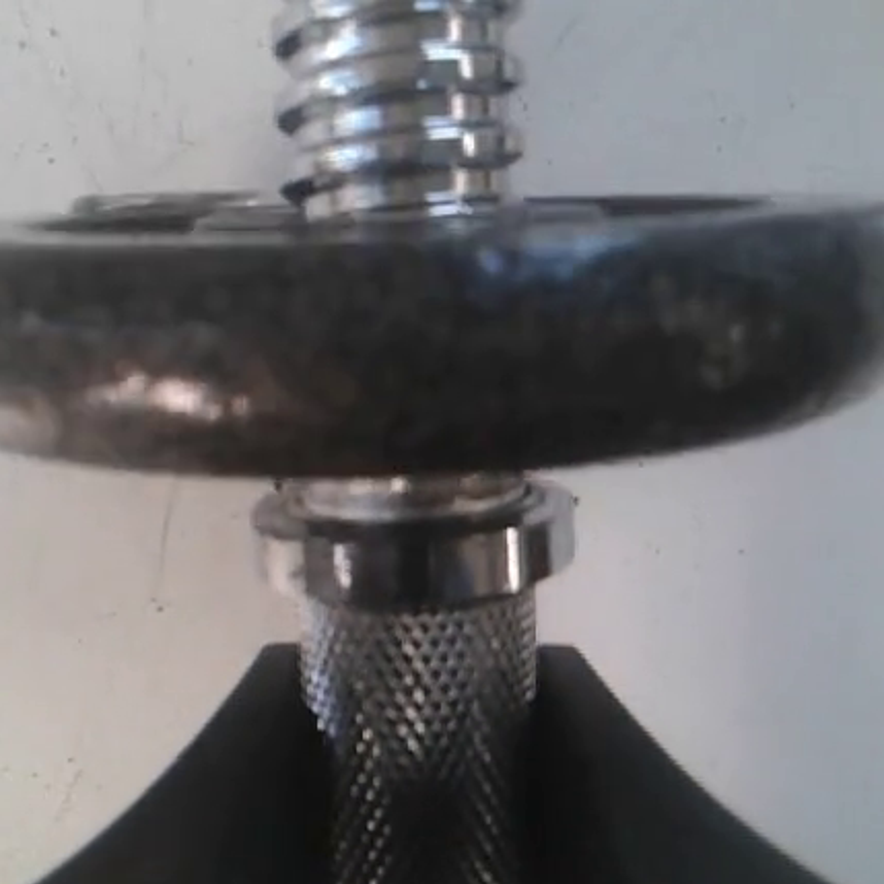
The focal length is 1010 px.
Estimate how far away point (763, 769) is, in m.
0.17
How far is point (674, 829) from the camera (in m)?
0.08
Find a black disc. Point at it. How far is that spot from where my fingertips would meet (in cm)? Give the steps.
Where the fingertips would meet: pixel (418, 719), depth: about 12.0 cm
Black disc: pixel (194, 334), depth: about 5.7 cm
Forward = object depth - fingertip depth = 5.7 - 12.0 = -6.3 cm
Right of the fingertips: about -1.4 cm
Down from the fingertips: about -3.8 cm
Distance = sqrt(forward^2 + right^2 + down^2) = sqrt((-6.3)^2 + (-1.4)^2 + (-3.8)^2) = 7.5 cm
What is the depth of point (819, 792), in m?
0.18
